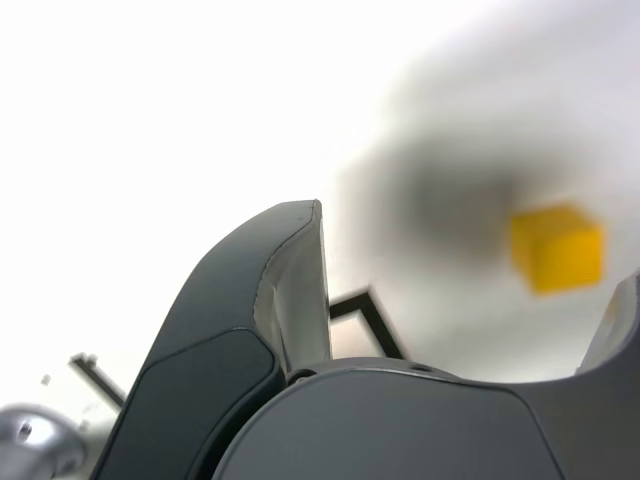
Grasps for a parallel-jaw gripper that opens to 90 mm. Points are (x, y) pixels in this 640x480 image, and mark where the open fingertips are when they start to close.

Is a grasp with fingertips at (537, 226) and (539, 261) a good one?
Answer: No

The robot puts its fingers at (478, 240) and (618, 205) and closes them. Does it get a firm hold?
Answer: Yes

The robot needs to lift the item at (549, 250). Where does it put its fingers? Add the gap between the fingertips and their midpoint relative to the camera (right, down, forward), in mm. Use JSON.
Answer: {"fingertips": [[506, 275], [595, 208]], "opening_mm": 68, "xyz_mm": [155, 2, 259]}

